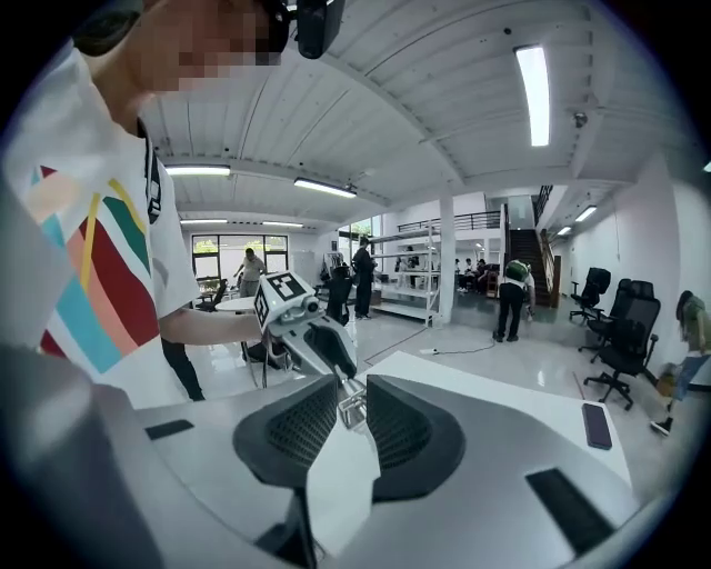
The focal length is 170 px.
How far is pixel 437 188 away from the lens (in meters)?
2.852

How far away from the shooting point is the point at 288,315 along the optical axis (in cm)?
26.1

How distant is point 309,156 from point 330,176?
0.674 metres

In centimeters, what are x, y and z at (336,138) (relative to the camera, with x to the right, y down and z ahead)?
(-22.7, -205.8, 180.9)

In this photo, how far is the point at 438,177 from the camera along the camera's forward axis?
101.86 inches

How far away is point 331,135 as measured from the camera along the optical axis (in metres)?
1.745

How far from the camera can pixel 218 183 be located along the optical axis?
2.345m

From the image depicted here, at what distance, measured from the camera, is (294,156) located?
6.985 feet

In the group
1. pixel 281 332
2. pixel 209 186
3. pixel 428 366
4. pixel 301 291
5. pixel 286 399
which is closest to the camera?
pixel 286 399

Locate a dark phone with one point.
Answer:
[598,425]

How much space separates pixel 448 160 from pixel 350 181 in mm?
1805

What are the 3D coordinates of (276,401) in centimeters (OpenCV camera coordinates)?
(-3.7, 5.4, 6.8)

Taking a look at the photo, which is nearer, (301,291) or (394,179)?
(301,291)

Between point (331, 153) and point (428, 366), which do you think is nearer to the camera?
point (428, 366)

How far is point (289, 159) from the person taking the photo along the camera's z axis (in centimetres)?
218.8

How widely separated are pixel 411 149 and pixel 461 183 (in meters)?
1.178

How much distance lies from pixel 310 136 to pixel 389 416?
2.751m

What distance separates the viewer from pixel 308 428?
74mm
